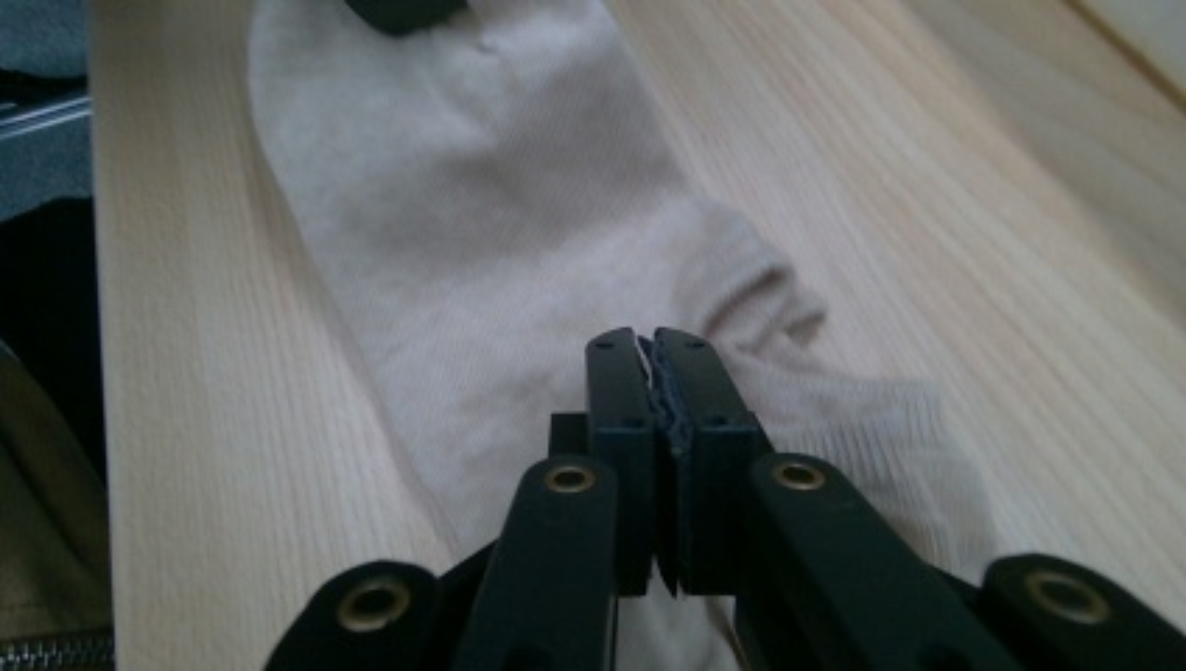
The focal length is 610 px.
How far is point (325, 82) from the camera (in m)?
0.147
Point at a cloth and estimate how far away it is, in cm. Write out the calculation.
Location: (513, 230)
Edges: (412, 460), (712, 203)
Apparent size = sqrt((712 - 412)**2 + (460 - 203)**2) = 395 px
Actual size ~ 8.1 cm
Depth = focal length * actual size / apparent size = 610 * 8.1 / 395 = 12.5 cm
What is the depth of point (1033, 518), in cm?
11.3
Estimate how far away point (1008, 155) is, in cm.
14.9
